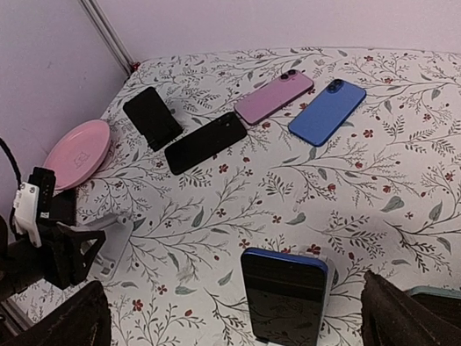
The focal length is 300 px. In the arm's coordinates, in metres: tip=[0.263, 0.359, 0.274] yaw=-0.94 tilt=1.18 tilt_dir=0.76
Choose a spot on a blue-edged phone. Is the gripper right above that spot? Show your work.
Blue-edged phone: at (287, 285)
Where the gripper would land: (304, 336)
Gap right in the image ≈ -0.002 m
Gap up in the image ≈ 0.039 m
Image right, in the arm's axes = (cos(yaw), sin(yaw)) = (cos(-0.94), sin(-0.94)) = (0.590, -0.808)
Image up, in the arm's axes = (-sin(yaw), cos(yaw)) = (0.808, 0.590)
Move = gap right × image right + gap up × image up = -0.002 × (0.590, -0.808) + 0.039 × (0.808, 0.590) = (0.030, 0.025) m
New position = tip + move = (0.263, 0.359) + (0.030, 0.025) = (0.293, 0.384) m
Distance to move = √(0.030² + 0.025²) = 0.039 m
Lined up (within 0.02 m)? 0.039 ≥ 0.02, so no
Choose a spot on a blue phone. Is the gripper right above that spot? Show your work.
Blue phone: at (330, 108)
Where the gripper would land: (304, 336)
Gap right in the image ≈ 0.090 m
Gap up in the image ≈ 0.337 m
Image right, in the arm's axes = (cos(yaw), sin(yaw)) = (cos(-0.94), sin(-0.94)) = (0.590, -0.808)
Image up, in the arm's axes = (-sin(yaw), cos(yaw)) = (0.808, 0.590)
Move = gap right × image right + gap up × image up = 0.090 × (0.590, -0.808) + 0.337 × (0.808, 0.590) = (0.325, 0.126) m
New position = tip + move = (0.263, 0.359) + (0.325, 0.126) = (0.588, 0.485) m
Distance to move = √(0.325² + 0.126²) = 0.349 m
Lined up (within 0.02 m)? 0.349 ≥ 0.02, so no
